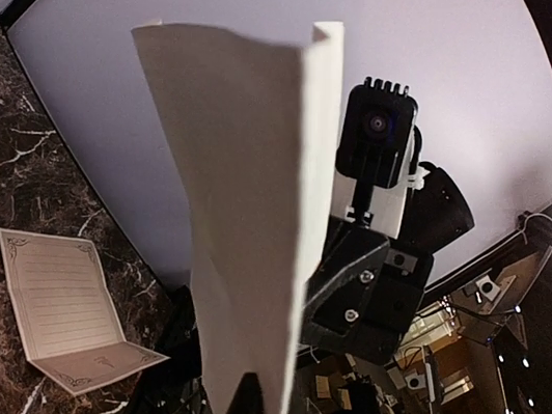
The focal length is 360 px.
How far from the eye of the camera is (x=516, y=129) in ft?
2.02

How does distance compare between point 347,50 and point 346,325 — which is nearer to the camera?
point 346,325

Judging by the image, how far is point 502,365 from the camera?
417.4cm

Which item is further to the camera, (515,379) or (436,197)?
(515,379)

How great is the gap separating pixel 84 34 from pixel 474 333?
999mm

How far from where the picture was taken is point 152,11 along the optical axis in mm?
570

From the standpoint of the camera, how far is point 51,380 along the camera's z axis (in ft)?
1.06

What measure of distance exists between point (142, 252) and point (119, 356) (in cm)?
31.5

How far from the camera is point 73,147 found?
0.64 metres

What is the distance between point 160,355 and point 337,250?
401mm

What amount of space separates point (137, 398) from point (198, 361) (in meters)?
0.11

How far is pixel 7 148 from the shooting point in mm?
427

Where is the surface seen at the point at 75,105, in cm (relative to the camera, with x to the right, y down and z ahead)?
(-40.4, -20.4, 61.9)

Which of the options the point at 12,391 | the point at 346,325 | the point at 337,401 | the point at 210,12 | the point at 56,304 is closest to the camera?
the point at 346,325

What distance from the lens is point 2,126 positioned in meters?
0.43

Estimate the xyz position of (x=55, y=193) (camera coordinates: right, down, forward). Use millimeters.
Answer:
(-354, -20, 497)

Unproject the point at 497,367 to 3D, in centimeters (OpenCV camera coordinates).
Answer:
(329.0, 238.1, 421.1)

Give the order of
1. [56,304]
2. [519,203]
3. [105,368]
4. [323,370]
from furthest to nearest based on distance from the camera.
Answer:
[323,370] → [519,203] → [56,304] → [105,368]

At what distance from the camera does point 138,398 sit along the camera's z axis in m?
0.43

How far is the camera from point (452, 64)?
58.5 centimetres

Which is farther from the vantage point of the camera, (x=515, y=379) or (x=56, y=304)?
(x=515, y=379)

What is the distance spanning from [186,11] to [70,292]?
51.3 cm

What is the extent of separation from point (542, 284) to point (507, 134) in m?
4.14
